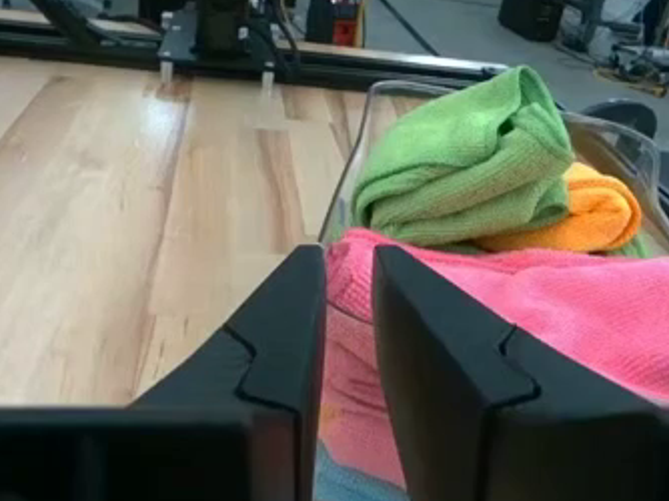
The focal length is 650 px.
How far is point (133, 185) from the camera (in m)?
0.465
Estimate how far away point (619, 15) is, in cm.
431.5
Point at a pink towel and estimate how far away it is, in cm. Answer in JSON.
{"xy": [641, 315], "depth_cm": 21.8}
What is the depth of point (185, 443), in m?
0.035
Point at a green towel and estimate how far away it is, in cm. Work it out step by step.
Pixel: (467, 163)
Endpoints: (356, 205), (565, 135)
Span in the image = sqrt((565 - 356)^2 + (205 - 135)^2) = 220 px
Actual span ≈ 10.0 cm
Distance from the camera = focal length * actual span / span in the image = 650 * 10.0 / 220 = 29.5 cm
